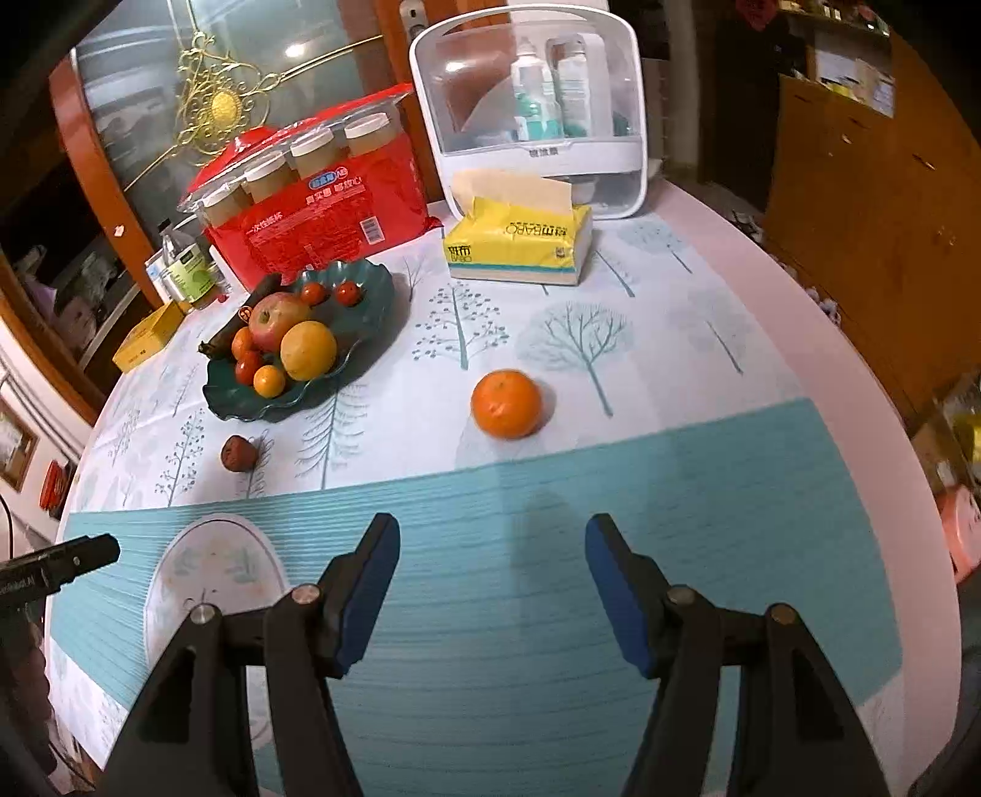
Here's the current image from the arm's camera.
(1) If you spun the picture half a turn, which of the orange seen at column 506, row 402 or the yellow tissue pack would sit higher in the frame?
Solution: The orange
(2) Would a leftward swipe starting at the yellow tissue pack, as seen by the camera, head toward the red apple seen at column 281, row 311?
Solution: Yes
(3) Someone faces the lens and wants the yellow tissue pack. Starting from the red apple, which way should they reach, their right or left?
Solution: Left
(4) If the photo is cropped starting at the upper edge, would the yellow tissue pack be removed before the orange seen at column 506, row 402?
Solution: Yes
